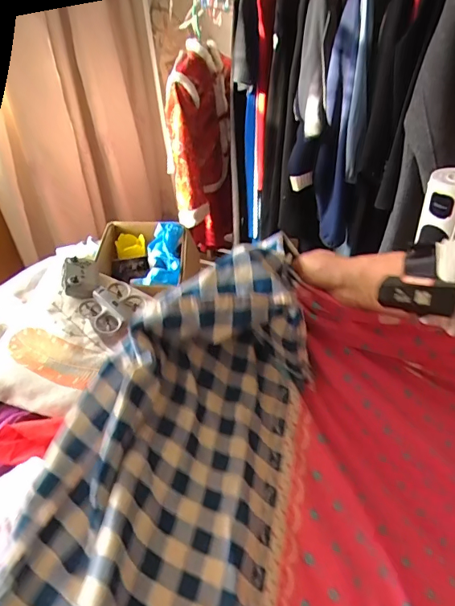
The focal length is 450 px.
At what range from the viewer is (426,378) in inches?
24.05

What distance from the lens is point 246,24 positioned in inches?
47.70

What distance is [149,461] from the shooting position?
0.48 meters

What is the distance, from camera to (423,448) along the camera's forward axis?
0.55 metres

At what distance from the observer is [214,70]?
1.44m

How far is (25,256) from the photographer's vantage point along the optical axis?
173.5cm

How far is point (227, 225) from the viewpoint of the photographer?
1774 millimetres

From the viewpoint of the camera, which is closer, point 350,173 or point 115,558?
point 115,558

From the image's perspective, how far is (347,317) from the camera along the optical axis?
549mm

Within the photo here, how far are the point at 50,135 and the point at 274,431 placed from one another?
4.837ft

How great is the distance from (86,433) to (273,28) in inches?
44.80

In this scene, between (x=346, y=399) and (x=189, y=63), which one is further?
(x=189, y=63)

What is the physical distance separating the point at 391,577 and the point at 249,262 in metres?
0.37

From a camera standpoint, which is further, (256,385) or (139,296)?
(139,296)

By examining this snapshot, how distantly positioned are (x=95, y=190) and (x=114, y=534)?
5.240 feet

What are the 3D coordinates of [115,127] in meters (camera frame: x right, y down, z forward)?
(-0.451, -0.706, 1.810)

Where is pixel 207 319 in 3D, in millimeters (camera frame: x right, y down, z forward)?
(-22, 18, 492)

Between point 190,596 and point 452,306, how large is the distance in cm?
36.4

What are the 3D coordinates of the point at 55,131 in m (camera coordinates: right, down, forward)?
(-0.621, -0.618, 1.621)

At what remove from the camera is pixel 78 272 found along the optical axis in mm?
1016

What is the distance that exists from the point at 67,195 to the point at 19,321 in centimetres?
84.0

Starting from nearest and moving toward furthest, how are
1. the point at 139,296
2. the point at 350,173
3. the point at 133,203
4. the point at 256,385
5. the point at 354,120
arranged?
the point at 256,385, the point at 139,296, the point at 354,120, the point at 350,173, the point at 133,203

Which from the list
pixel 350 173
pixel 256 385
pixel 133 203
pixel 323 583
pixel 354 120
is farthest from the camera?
pixel 133 203
